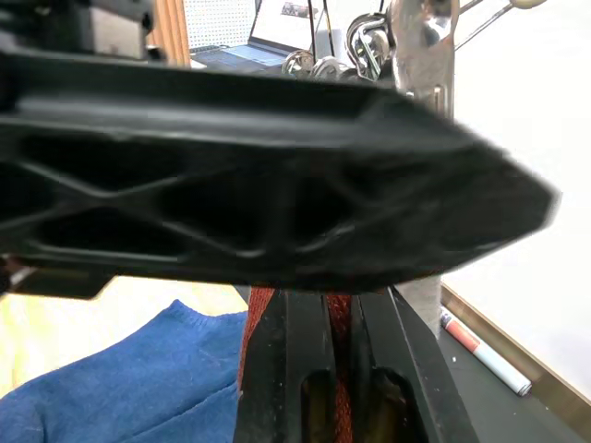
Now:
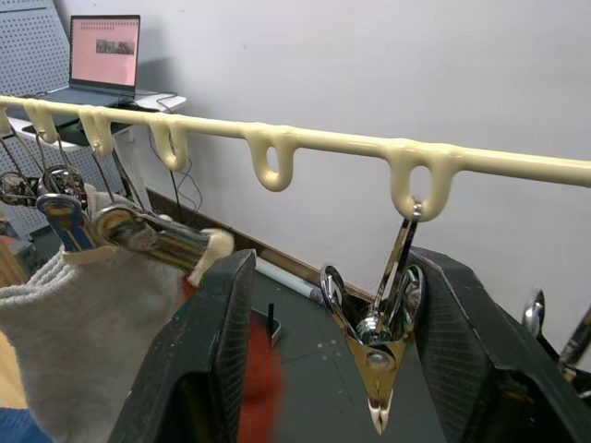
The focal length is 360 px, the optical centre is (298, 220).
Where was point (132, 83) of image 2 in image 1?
[307, 48]
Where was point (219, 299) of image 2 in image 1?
on the gripper
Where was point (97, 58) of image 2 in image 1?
[279, 20]
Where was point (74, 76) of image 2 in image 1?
[254, 34]
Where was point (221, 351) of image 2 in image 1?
on the gripper
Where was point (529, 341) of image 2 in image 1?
on the gripper
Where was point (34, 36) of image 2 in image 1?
out of view
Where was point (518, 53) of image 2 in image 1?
out of view
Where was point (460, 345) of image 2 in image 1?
on the gripper
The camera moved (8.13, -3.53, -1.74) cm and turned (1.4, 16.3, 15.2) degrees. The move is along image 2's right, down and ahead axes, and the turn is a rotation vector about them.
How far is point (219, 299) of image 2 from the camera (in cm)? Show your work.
In image 1: it moves with the camera, so can't triangulate
Estimated depth ≈ 7.3 cm
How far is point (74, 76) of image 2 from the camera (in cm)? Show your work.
In image 1: (254, 34)
Lens distortion: too large to triangulate
Estimated depth ≈ 110.4 cm
